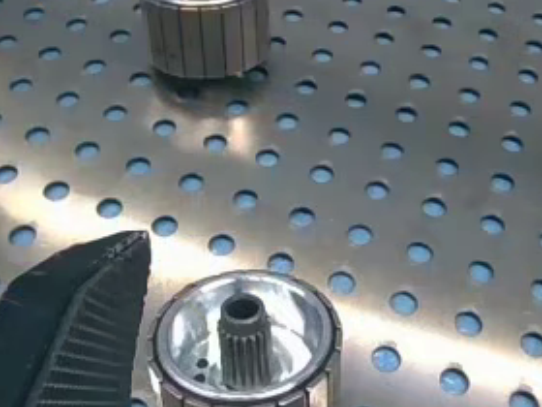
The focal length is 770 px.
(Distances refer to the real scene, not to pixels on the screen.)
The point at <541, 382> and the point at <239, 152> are 10 cm apart.
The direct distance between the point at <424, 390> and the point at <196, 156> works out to 9 cm.
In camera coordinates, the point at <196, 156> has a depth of 22 cm.
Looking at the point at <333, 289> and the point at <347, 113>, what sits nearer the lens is the point at <333, 289>.
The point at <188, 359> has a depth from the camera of 15 cm.
